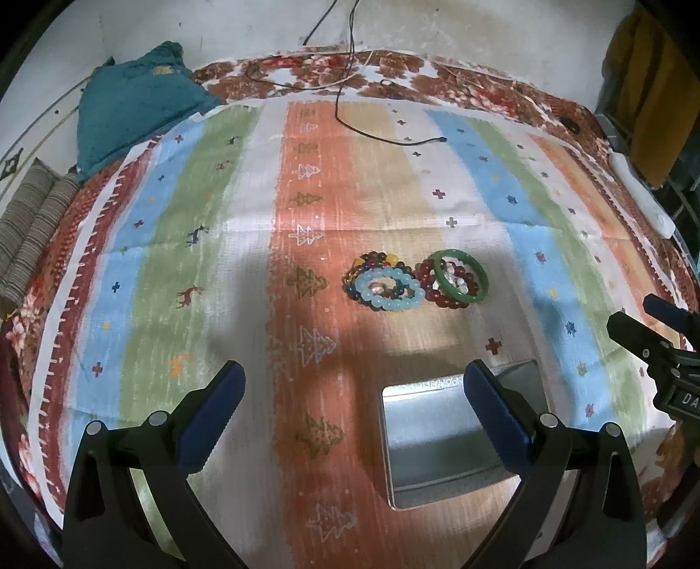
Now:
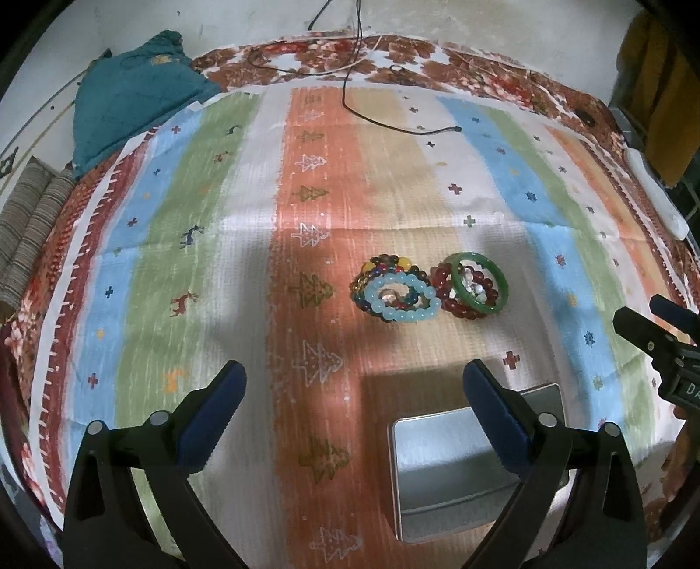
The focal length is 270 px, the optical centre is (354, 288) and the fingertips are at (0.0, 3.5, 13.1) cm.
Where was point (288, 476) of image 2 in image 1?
[285, 452]
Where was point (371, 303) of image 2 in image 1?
[361, 292]
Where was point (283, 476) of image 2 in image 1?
[281, 452]
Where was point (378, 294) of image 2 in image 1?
[368, 285]
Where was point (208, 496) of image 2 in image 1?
[208, 478]
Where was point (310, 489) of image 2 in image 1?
[306, 464]
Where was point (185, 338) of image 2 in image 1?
[190, 328]
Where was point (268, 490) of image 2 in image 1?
[267, 467]
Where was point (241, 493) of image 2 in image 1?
[240, 471]
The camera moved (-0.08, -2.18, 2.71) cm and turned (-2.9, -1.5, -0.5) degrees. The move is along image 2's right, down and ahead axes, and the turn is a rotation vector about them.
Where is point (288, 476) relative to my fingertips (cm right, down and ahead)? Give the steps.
In image 1: (285, 452)
Lens distortion: too large to triangulate
Depth by eye: about 17.0 cm
Right of the camera: about -5.2 cm
Down from the camera: about 14.8 cm
Offset = (right, down, depth) - fingertips = (-5.2, 14.8, 17.0) - (0.0, 3.5, 13.1) = (-5.2, 11.3, 3.9) cm
Between the fingers? no
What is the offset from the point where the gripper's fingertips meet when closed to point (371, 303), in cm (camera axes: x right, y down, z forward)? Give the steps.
In image 1: (361, 292)
Lens distortion: small
Without the rotation = (361, 292) rotated by (2.9, 1.5, 0.5) degrees = (368, 278)
Disparity in y = 278 - 303 = -25 px
Pixels from centre = 278 - 288 = -10 px
Depth = (focal length * move down - pixels from centre * move ahead) / disparity = (270 * (-2.18) - (-10) * 2.71) / (-25) = (-588.6 - (-27.1)) / (-25) = -561.5 / (-25) = 22.5 cm
Right of the camera = (x - centre x) * depth / focal length = (371 - 354) * 22.5 / 270 = 1.4 cm
Down from the camera = (y - centre y) * depth / focal length = (303 - 288) * 22.5 / 270 = 1.2 cm
Offset = (right, down, depth) - fingertips = (1.4, 1.2, 22.5) - (0.0, 3.5, 13.1) = (1.4, -2.3, 9.4) cm
Between the fingers? no
